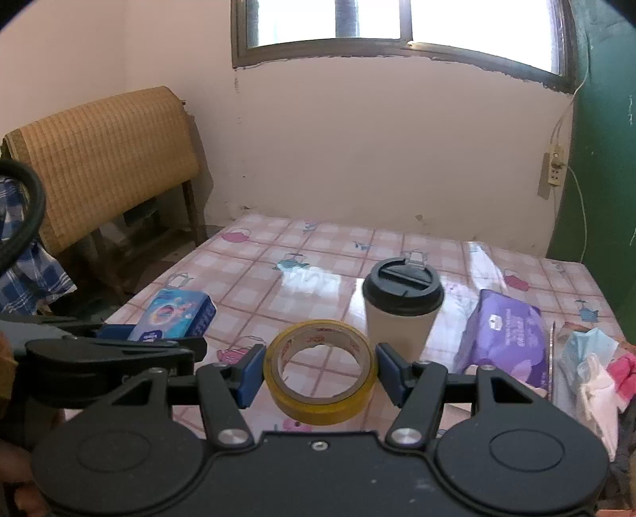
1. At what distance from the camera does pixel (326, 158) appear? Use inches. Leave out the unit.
46.0
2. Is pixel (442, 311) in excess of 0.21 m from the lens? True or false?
true
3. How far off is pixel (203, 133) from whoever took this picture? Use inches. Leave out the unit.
48.7
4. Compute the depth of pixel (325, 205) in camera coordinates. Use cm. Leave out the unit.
128.6
